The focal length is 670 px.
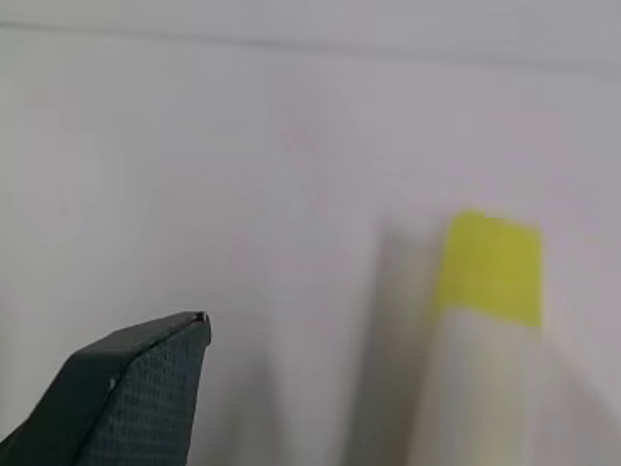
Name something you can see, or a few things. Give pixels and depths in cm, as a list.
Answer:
- highlighter [465,454]: 13.4 cm

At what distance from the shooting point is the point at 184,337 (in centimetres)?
9.2

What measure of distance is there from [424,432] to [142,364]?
0.259 ft

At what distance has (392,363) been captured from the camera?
15.2cm

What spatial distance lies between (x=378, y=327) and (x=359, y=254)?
0.025m

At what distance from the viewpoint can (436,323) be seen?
0.523 ft

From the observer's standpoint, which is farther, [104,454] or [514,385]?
[514,385]

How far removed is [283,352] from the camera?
150 mm

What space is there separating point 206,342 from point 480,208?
0.120 meters

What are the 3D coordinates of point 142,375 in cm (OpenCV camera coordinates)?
(-1.9, 1.6, 7.6)

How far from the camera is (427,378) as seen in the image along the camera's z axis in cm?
14.8

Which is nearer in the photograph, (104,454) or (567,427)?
(104,454)

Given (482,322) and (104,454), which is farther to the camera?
(482,322)

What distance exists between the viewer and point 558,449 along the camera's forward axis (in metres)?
0.138

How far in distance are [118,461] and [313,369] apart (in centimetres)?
8.3

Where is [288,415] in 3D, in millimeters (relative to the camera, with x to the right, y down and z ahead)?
(-5, 38, 139)

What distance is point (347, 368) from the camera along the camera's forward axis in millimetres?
150

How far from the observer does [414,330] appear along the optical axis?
160mm
